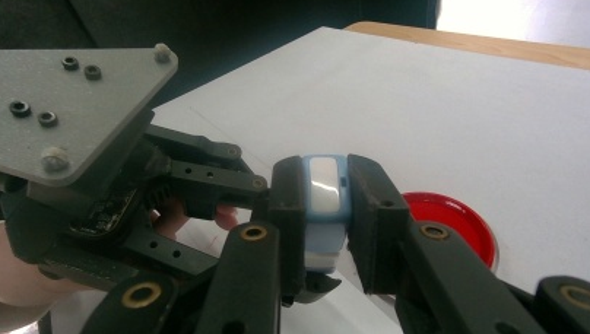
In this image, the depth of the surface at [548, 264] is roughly 18.2 cm.
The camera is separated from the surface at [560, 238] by 19.3 cm.
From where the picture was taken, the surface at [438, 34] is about 49.1 cm away.
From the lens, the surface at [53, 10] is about 88.5 cm away.
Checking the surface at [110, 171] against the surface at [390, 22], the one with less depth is the surface at [110, 171].
